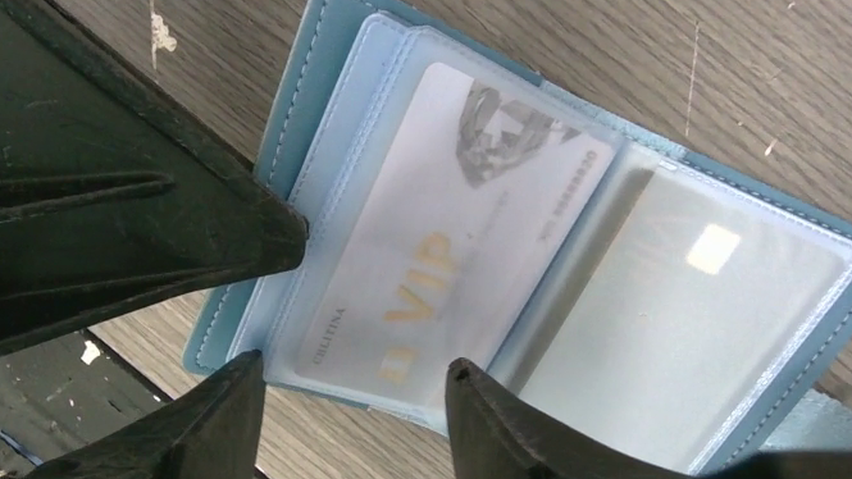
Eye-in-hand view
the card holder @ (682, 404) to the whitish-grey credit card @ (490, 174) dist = 9 centimeters
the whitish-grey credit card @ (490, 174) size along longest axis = 8 centimeters
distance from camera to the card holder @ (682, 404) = 16 centimeters
